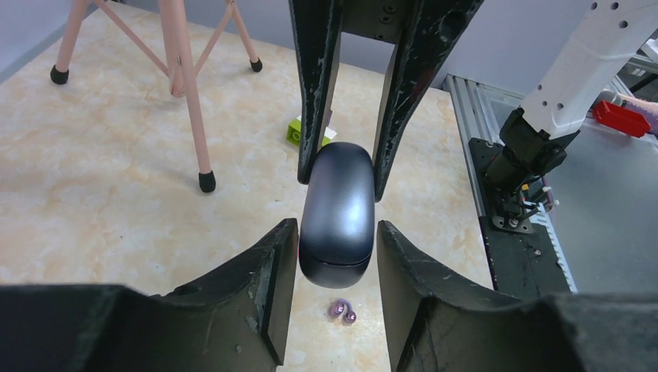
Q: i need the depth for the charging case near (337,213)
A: 4.6 inches.
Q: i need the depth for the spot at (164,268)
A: 14.0 inches.
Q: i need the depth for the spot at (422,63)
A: 4.5 inches.
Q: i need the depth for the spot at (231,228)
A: 15.9 inches.
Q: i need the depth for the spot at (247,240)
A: 15.7 inches.
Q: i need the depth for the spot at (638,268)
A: 20.6 inches.
